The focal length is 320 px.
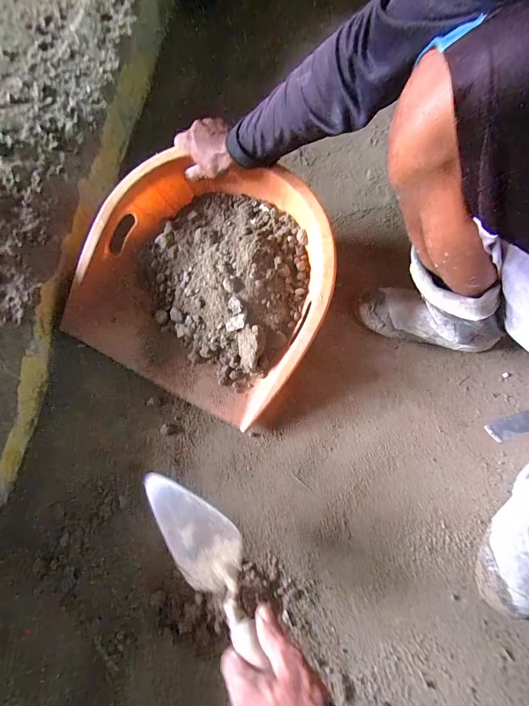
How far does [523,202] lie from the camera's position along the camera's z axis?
0.238 m

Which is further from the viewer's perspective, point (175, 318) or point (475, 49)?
point (175, 318)

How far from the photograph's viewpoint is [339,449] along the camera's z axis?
0.539 m

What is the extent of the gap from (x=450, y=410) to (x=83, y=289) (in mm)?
676

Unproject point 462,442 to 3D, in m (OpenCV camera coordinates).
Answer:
(0.335, 0.152, 0.549)

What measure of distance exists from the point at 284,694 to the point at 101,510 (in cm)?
34.8

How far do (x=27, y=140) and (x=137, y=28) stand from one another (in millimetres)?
377

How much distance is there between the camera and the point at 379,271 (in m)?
0.667

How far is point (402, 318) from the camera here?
1.878 feet

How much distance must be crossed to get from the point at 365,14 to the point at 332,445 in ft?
1.719

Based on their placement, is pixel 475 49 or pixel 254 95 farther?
pixel 254 95

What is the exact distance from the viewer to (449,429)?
1.830 ft

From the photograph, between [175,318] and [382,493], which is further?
[175,318]

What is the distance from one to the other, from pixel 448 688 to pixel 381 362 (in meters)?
0.464

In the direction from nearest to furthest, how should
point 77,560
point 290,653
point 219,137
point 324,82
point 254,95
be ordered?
point 290,653 → point 324,82 → point 77,560 → point 219,137 → point 254,95

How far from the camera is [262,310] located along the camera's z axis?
1.804ft

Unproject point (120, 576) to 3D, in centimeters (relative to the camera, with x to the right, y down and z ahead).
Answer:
(-20.6, 31.8, 46.3)

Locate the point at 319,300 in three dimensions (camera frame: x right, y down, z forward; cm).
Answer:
(8.5, -8.2, 50.7)

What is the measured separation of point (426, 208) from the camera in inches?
11.52

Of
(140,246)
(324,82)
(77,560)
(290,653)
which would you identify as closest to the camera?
(290,653)

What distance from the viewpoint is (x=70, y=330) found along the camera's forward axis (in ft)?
1.805

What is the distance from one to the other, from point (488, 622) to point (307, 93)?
0.740 m

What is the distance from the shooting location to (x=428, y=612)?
18.31 inches
